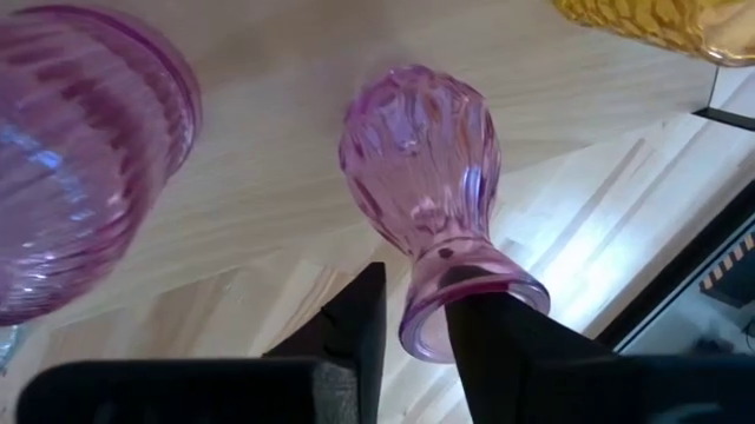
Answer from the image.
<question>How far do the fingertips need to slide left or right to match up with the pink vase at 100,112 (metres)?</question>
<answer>The lateral shift required before the jaws line up with the pink vase at 100,112 is 0.077 m to the left.</answer>
